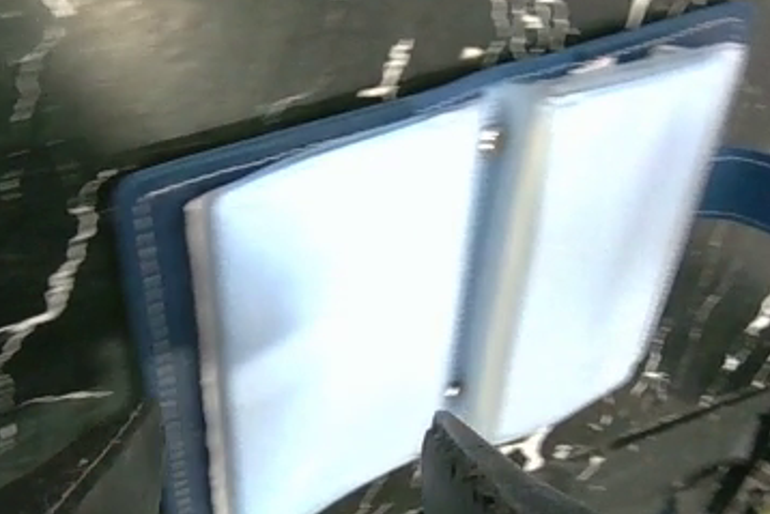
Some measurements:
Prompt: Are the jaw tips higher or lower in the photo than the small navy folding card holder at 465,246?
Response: Lower

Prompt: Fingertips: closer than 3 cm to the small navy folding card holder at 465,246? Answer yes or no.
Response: No

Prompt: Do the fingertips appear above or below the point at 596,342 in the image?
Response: Below

